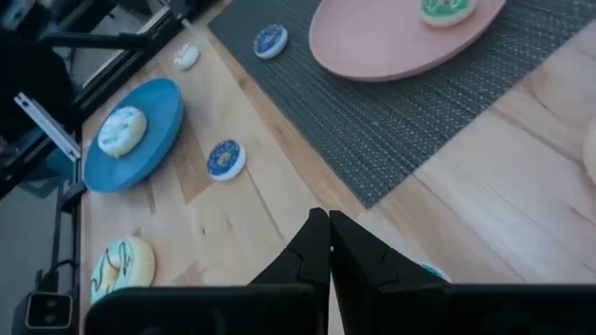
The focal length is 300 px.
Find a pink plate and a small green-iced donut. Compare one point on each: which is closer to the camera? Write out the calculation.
Pink plate: at (375, 45), depth ≈ 32.0 cm
Small green-iced donut: at (443, 13), depth ≈ 27.6 cm
Depths: 27.6 < 32.0
Closer: small green-iced donut
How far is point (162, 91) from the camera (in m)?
0.483
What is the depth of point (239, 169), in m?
0.336
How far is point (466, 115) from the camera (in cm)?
24.6
